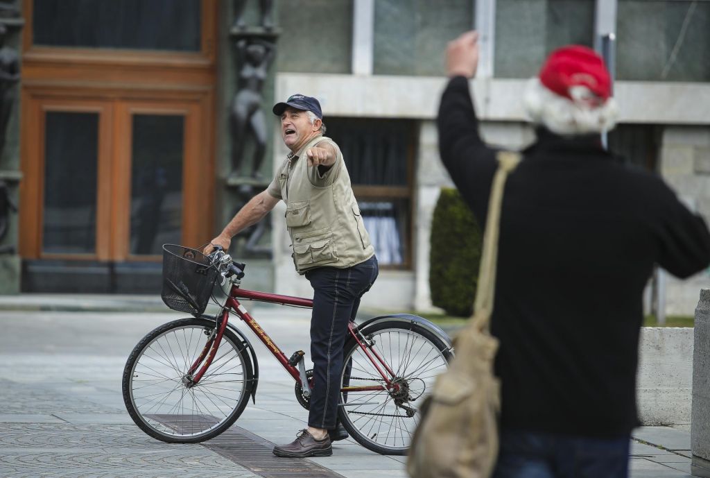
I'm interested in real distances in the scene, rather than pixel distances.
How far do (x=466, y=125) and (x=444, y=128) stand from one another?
2.8 inches

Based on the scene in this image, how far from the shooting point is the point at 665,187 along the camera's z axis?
612 cm

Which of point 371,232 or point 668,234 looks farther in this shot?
point 371,232

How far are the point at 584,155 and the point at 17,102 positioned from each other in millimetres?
24261

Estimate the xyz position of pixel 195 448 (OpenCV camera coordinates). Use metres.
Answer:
(-0.83, 1.09, 12.92)

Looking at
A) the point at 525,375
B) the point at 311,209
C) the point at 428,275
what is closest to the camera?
the point at 525,375

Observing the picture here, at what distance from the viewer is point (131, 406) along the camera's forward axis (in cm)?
1299

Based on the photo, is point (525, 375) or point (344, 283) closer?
point (525, 375)

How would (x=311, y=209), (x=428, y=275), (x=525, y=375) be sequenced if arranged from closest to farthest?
1. (x=525, y=375)
2. (x=311, y=209)
3. (x=428, y=275)

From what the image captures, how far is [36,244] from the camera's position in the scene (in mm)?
31469

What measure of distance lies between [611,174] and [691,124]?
27.6 meters

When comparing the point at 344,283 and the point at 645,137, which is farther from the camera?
the point at 645,137

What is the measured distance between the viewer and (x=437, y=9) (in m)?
32.7

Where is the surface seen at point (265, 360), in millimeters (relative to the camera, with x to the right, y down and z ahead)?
(-790, 1067, 21750)

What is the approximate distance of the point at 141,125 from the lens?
105 ft

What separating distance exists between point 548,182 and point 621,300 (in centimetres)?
34

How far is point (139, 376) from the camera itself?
1297cm

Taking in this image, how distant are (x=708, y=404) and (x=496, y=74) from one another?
21.4 metres

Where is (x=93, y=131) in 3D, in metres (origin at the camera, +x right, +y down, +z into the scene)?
(-3.34, -1.38, 31.66)

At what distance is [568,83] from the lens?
6164mm

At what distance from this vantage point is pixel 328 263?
12180mm

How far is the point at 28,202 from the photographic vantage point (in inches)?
1239

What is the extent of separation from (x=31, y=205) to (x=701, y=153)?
9064 mm
